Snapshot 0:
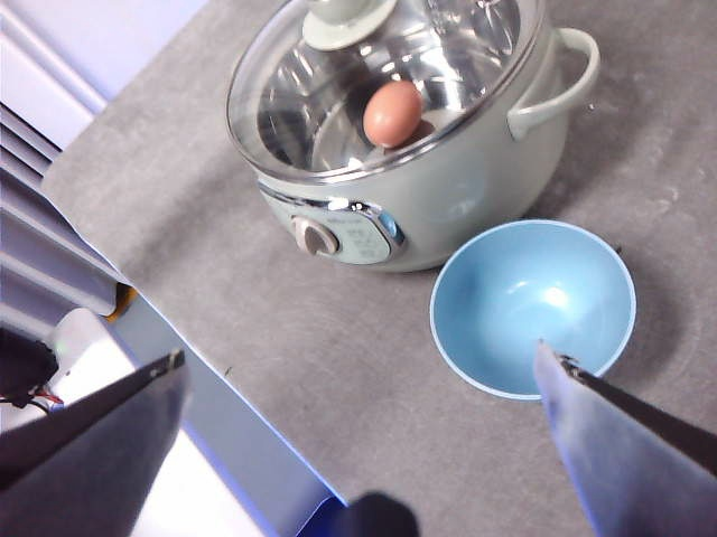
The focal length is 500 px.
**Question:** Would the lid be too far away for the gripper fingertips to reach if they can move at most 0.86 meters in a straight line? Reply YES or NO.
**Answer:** NO.

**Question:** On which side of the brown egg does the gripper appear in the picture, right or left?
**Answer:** Left.

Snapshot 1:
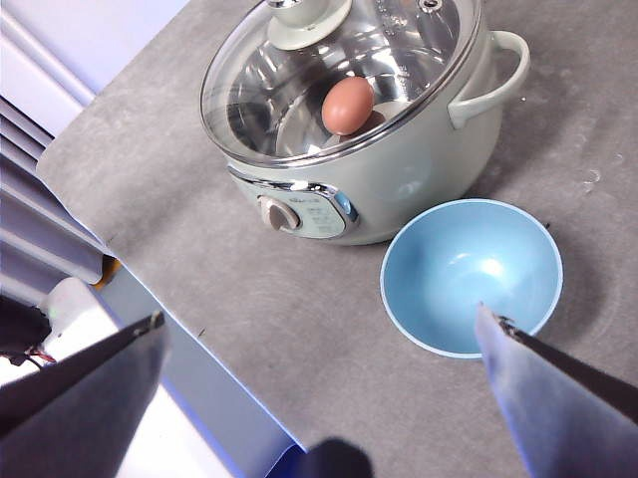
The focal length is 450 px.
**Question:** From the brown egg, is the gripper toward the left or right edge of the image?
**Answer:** Left.

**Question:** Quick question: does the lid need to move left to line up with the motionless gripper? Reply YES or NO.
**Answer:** NO.

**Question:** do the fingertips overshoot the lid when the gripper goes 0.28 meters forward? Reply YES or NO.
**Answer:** NO.

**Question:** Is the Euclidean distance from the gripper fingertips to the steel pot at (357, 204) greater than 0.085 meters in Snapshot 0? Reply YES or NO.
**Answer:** YES.

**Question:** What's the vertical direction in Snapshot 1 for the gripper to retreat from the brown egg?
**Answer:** Down.

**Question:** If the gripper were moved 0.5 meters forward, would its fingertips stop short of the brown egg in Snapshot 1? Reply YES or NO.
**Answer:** NO.

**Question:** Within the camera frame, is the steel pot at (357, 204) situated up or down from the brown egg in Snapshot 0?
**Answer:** Down.

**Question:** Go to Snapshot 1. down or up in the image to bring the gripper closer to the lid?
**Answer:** Up.

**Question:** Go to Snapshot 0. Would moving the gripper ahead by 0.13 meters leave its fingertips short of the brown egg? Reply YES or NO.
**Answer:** YES.

